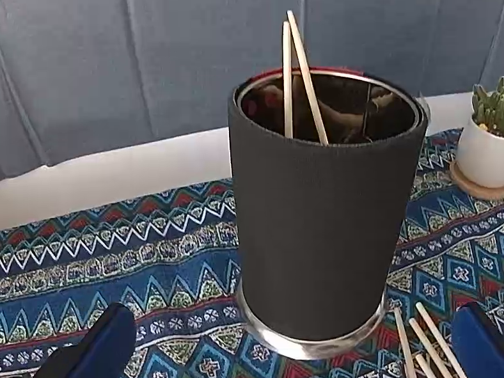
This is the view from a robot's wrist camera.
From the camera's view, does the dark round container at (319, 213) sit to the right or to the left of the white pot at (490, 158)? left
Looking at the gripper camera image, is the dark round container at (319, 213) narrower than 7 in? Yes
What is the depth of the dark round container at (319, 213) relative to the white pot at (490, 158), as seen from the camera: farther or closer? closer
